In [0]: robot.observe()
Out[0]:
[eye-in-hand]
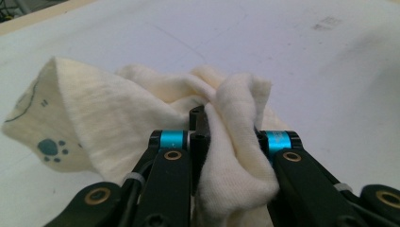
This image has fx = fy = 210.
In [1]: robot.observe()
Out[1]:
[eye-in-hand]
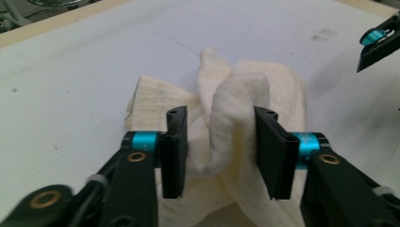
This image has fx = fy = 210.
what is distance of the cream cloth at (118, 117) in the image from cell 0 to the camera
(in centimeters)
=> 9.7 cm
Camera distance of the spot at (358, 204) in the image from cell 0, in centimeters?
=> 5.6 cm
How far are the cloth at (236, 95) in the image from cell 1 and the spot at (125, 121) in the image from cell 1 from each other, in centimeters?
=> 13.7 cm
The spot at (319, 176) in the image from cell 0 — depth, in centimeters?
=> 6.2 cm
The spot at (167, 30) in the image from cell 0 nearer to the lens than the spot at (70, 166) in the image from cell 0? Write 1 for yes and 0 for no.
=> 0
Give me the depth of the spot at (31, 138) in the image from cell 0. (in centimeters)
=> 11.5 cm
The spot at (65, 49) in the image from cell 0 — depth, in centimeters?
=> 25.8 cm
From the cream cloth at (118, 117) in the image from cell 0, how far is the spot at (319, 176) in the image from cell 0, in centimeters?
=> 8.5 cm
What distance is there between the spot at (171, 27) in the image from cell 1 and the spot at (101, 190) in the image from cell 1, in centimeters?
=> 30.3 cm
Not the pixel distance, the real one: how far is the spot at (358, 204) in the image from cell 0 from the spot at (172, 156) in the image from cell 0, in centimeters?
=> 5.7 cm
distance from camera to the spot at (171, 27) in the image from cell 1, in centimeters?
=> 32.0 cm
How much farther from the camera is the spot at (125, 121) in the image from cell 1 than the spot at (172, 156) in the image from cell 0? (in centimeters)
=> 12.6 cm
